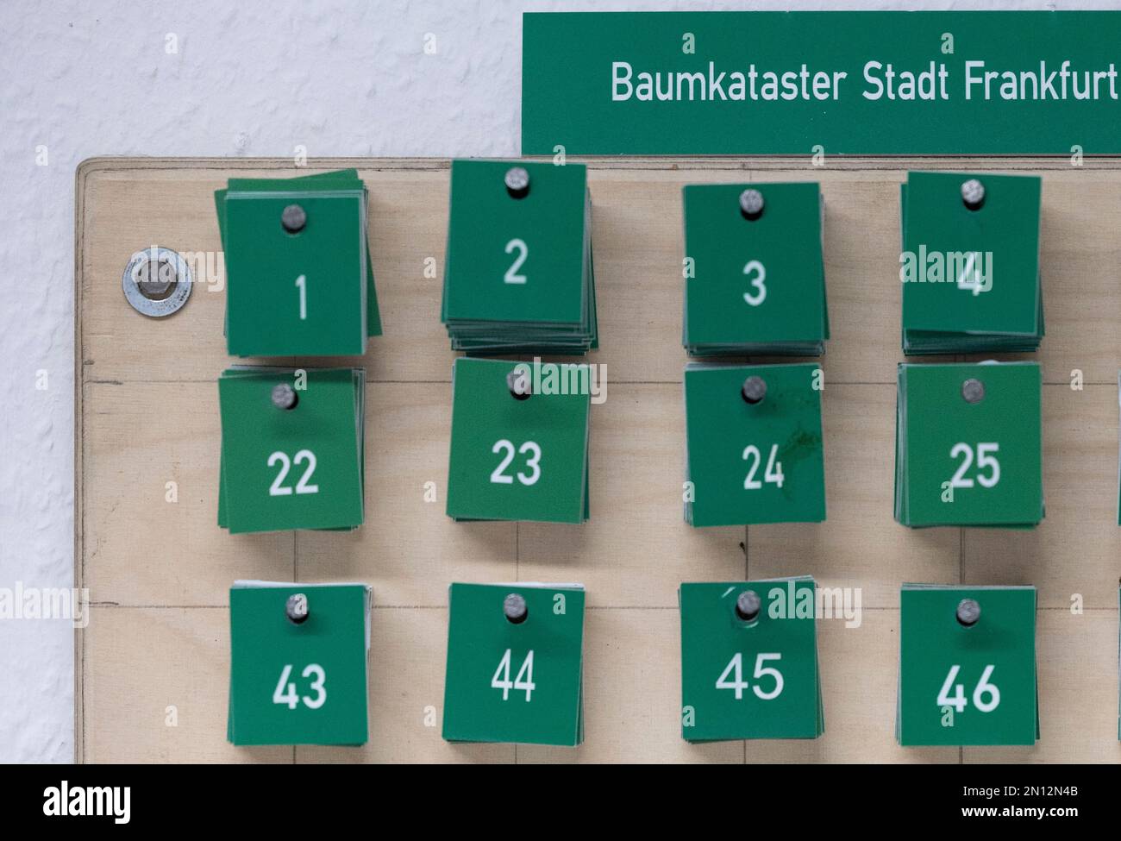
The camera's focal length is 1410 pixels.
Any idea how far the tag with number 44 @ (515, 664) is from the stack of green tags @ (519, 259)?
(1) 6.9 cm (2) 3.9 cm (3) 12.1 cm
3
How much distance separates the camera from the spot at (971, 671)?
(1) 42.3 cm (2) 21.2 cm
1
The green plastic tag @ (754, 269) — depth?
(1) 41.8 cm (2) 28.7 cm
1
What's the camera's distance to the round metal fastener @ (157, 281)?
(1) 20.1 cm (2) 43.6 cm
2
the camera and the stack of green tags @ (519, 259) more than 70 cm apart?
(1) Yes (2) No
2
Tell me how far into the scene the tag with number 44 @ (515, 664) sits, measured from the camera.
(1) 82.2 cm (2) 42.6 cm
2
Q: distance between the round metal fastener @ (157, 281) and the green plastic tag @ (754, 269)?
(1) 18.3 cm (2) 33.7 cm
1
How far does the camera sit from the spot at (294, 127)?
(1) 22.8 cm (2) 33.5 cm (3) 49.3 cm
3
